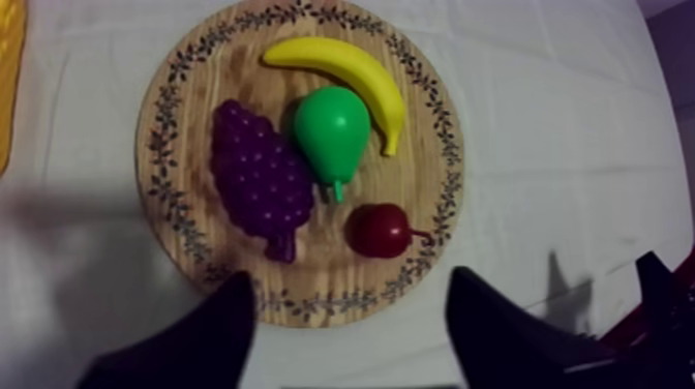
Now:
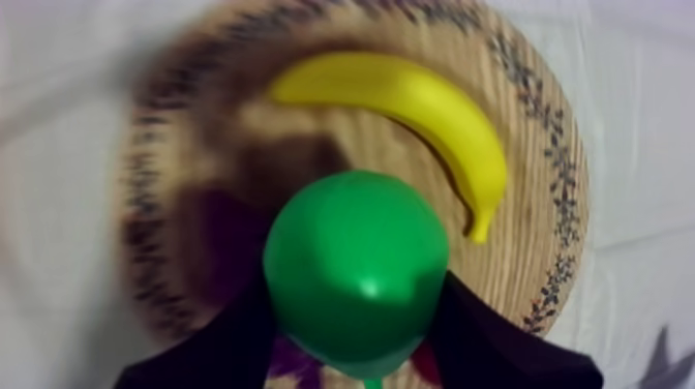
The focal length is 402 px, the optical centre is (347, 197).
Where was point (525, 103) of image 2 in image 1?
[411, 75]
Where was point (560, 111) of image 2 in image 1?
[434, 80]
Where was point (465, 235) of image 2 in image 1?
[382, 154]
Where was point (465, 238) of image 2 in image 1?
[382, 156]
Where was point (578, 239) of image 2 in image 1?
[459, 160]
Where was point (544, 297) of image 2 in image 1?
[444, 201]
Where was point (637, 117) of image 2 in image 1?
[490, 93]
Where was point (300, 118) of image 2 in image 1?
[277, 77]
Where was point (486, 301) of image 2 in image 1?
[401, 205]
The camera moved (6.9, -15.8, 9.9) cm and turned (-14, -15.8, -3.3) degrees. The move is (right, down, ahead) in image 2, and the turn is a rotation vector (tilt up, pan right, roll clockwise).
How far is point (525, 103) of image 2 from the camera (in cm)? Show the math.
In image 1: (411, 75)
Lens distortion: too large to triangulate
Depth: about 24.0 cm
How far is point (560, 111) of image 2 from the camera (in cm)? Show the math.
In image 1: (434, 80)
Lens distortion: too large to triangulate
Depth: about 24.2 cm
